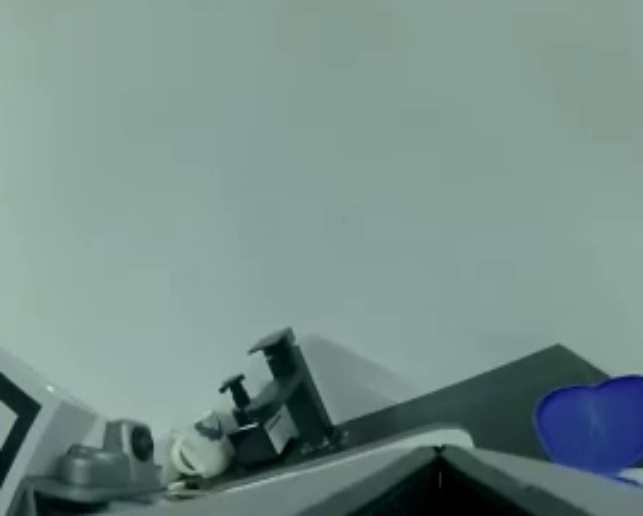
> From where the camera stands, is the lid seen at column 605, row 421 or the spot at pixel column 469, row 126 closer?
the lid seen at column 605, row 421
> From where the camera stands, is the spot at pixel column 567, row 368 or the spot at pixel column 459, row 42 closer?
the spot at pixel column 567, row 368
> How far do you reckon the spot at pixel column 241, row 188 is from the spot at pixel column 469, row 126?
14.5 inches
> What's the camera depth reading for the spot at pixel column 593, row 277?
18.4 inches
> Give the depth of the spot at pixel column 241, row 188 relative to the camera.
23.0 inches
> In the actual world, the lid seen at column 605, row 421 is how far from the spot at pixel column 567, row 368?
9.0 inches
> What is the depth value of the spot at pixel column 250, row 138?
22.7 inches
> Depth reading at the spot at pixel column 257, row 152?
22.7 inches
